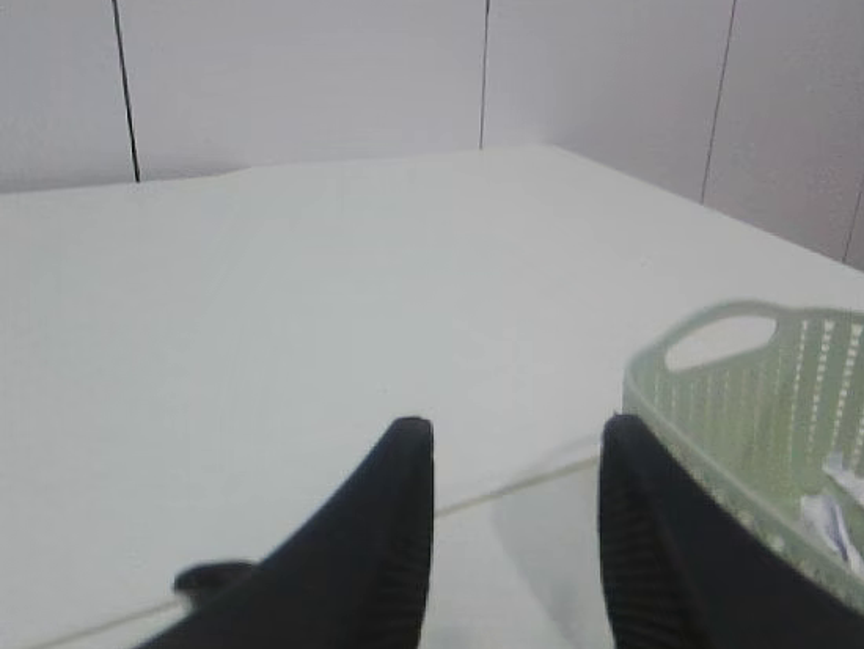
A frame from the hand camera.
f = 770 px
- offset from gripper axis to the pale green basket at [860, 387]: Right: 15.7 cm / down: 10.3 cm
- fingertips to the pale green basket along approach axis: 20.8 cm
